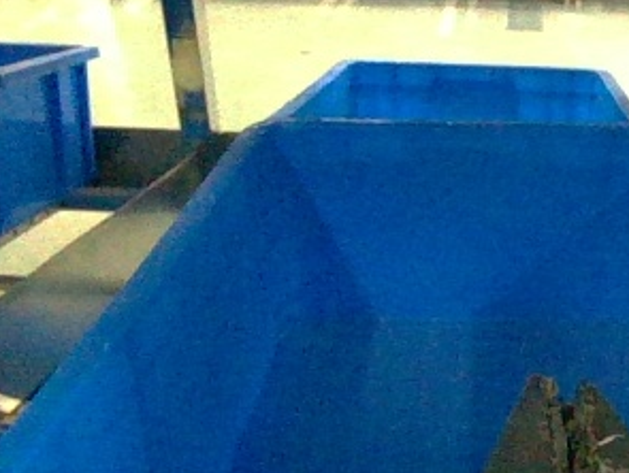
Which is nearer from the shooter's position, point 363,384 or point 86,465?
point 86,465

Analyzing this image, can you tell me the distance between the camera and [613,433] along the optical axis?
8.4 cm

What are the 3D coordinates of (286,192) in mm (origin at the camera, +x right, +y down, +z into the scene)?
(-19, -31, 631)

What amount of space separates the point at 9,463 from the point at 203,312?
0.180 m

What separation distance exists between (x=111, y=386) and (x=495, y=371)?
32.3cm

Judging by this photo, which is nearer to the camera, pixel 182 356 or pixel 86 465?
pixel 86 465

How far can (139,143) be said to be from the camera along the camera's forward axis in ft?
3.785

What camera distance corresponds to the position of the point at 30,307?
73.2 cm

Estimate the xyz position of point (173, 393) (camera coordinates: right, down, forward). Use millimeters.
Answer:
(-65, 74, 426)

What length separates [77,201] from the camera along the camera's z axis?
110.3 cm

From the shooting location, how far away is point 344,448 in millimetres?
546

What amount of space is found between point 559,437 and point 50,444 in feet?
0.859

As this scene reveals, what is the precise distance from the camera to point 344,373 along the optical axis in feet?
2.012

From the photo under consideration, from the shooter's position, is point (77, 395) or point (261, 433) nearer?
point (77, 395)

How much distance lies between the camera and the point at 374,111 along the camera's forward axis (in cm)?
104.2

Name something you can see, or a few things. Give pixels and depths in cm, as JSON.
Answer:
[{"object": "blue box", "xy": [160, 397], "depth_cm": 41.0}]

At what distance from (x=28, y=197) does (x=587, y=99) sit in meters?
0.650

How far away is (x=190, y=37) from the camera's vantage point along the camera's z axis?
1.032 metres
